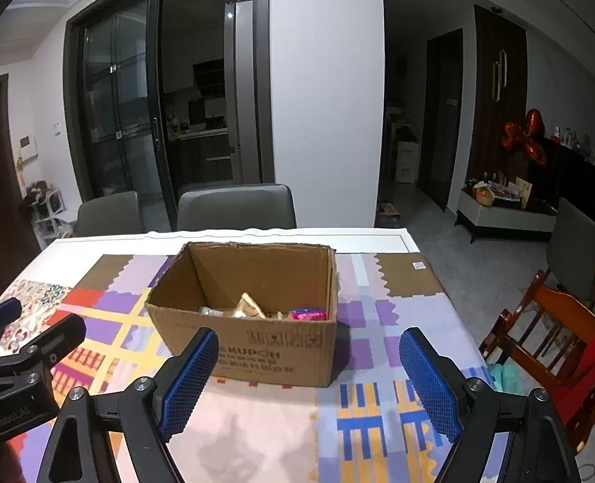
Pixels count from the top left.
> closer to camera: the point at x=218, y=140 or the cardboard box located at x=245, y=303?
The cardboard box located at x=245, y=303, by the look of it.
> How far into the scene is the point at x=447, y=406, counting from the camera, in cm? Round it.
Its depth is about 6 centimeters.
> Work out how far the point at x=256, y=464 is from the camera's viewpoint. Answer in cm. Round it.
That's 23 centimeters.
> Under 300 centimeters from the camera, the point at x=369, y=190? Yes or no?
Yes
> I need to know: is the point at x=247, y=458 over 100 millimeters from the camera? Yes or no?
Yes
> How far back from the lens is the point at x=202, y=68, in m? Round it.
2.82 meters.
